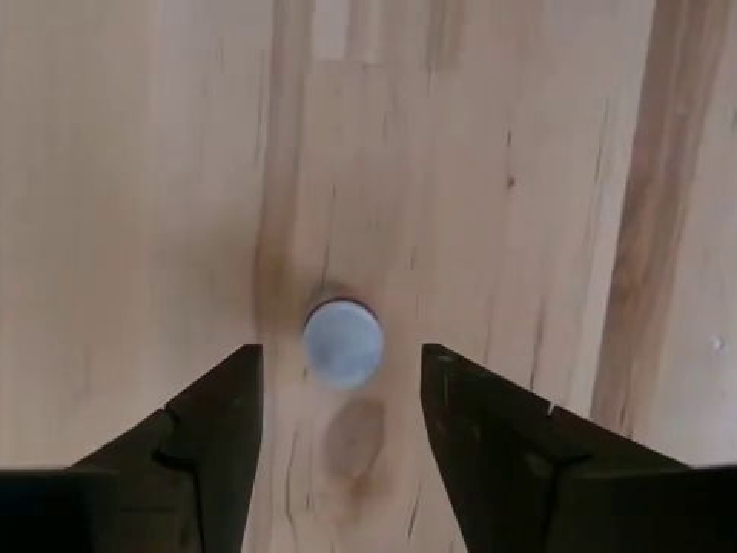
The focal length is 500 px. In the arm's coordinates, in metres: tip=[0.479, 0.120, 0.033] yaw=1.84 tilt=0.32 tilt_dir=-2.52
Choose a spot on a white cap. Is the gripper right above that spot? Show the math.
White cap: pixel (344, 335)
Going straight down, the gripper lands at: (347, 362)
Offset right in the image ≈ 0.000 m
Offset up in the image ≈ 0.006 m
Image right, in the arm's axes = (cos(yaw), sin(yaw)) = (cos(1.84), sin(1.84)) = (-0.266, 0.964)
Image up, in the arm's axes = (-sin(yaw), cos(yaw)) = (-0.964, -0.266)
Move = offset right × image right + offset up × image up = 0.000 × (-0.266, 0.964) + 0.006 × (-0.964, -0.266) = (-0.006, -0.002) m
New position = tip + move = (0.479, 0.120) + (-0.006, -0.002) = (0.473, 0.118) m
Length of the move = √((-0.006)² + (-0.002)²) = 0.006 m
Lined up (within 0.02 m)? 0.006 < 0.02, so yes
